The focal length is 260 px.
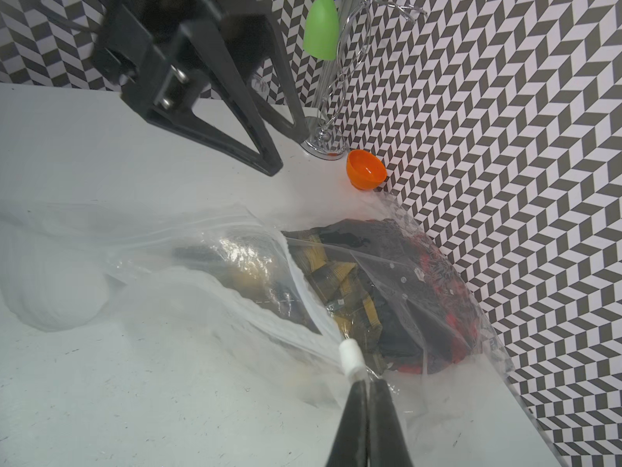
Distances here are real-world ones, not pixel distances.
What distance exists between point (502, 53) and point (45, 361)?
748mm

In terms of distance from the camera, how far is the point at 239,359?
384 mm

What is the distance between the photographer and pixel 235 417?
34.7 cm

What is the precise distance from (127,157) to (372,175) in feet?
1.707

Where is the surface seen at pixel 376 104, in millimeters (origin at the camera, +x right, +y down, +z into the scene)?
(172, -308, 658)

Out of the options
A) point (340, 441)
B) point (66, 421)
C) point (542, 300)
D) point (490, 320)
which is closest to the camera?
point (340, 441)

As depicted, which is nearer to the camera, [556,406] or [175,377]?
[175,377]

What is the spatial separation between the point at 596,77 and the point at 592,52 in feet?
0.105

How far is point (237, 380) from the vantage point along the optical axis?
37.1 cm

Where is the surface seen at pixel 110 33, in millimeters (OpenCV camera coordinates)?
(-105, -98, 157)

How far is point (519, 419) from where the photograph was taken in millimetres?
456

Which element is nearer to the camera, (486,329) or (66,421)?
(66,421)

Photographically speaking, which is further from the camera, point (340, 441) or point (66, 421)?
point (66, 421)

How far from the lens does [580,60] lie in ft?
1.092

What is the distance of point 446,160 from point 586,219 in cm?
25.4

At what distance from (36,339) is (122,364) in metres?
0.089

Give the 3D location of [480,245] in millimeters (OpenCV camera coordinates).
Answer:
(353, 24, 501)

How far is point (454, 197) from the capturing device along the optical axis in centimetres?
52.9

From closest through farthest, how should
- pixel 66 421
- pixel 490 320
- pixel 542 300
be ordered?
pixel 66 421, pixel 542 300, pixel 490 320

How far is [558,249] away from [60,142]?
0.852 m

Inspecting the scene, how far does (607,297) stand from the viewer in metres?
0.350

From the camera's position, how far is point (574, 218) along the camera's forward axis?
36.6 centimetres

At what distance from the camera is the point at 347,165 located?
65.4 cm
